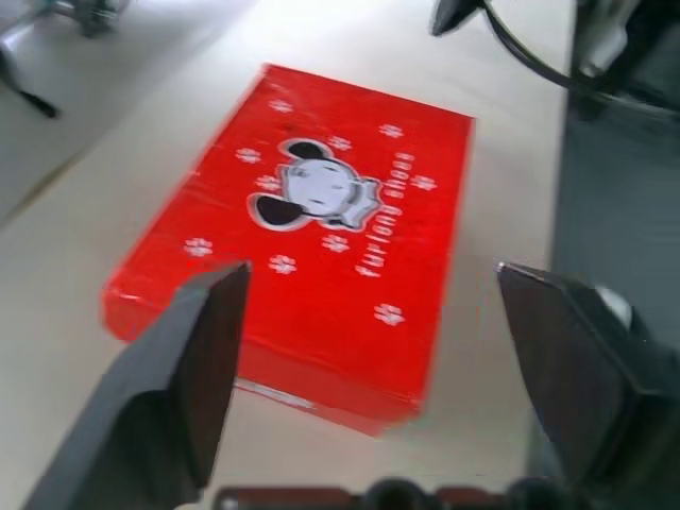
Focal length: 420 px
Query: For this image, determine the depth of the surface at (171, 447). (in centimetres)
Result: 7
Query: For this image, determine the depth of the surface at (390, 277). (in centimetres)
Result: 20
Query: For this image, determine the depth of the surface at (323, 255). (in centimetres)
Result: 20
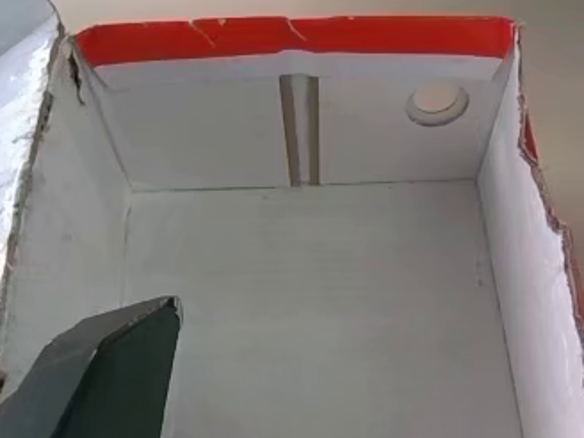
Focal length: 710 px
Query: For this image, determine the depth of the surface at (114, 193). (in centimetres)
Result: 25
Query: For this image, determine the depth of the surface at (469, 36). (in centimetres)
Result: 22
Query: For this image, determine the depth of the surface at (162, 385). (in centimetres)
Result: 10
